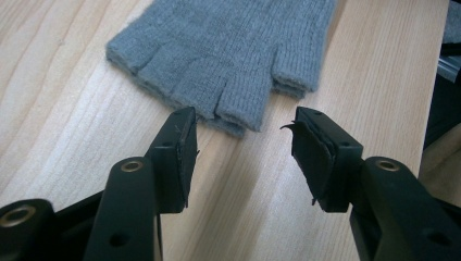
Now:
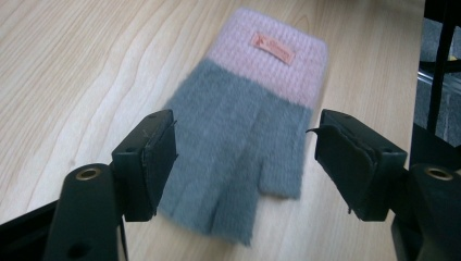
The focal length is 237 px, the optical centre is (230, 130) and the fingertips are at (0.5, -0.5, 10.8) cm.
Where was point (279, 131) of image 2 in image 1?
[297, 20]
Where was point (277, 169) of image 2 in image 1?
[294, 56]
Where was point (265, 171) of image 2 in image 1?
[280, 57]
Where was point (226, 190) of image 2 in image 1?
[235, 71]
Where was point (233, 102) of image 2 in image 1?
out of view
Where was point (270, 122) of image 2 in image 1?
[287, 8]
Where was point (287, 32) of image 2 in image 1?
out of view
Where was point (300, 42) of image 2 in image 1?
out of view
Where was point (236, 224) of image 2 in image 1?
[245, 105]
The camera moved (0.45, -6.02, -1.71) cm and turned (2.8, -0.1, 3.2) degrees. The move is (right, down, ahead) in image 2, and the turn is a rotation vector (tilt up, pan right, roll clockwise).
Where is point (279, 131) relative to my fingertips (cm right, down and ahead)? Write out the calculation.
In image 1: (297, 20)
Lens distortion: small
With the camera's turn undone = (297, 20) rotated by (-2.8, 0.1, -3.2) degrees = (290, 30)
Parallax in y = 30 − 131 = -101 px
Pixels from centre = 30 − 130 = -100 px
Depth = (focal length × move down − pixels from centre × move ahead) ÷ parallax = (237 × (-6.02) − (-100) × (-1.71)) ÷ (-101) = (-1426.74 − 171) ÷ (-101) = -1597.74 ÷ (-101) = 15.8 cm
Right of the camera = (x − centre x) × depth ÷ focal length = (279 − 230) × 15.8 ÷ 237 = 3.3 cm
Down from the camera = (y − centre y) × depth ÷ focal length = (131 − 130) × 15.8 ÷ 237 = 0.1 cm
From the fingertips = (right, down, depth) − fingertips = (3.3, 0.1, 15.8) − (0.5, -0.5, 10.8) = (2.8, 0.6, 5.0) cm
If I closed now, would that point be between the fingertips? no
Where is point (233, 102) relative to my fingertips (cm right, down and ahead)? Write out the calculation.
In image 1: out of view, so can't triangulate
Depth by eye ≈ 16.0 cm
Right of the camera = (x − centre x) × depth ÷ focal length = (233 − 230) × 16.0 ÷ 237 = 0.2 cm
Down from the camera = (y − centre y) × depth ÷ focal length = (102 − 130) × 16.0 ÷ 237 = -1.9 cm
From the fingertips = (right, down, depth) − fingertips = (0.2, -1.9, 16.0) − (0.5, -0.5, 10.8) = (-0.3, -1.4, 5.2) cm
If I closed now, would that point be between the fingertips? no
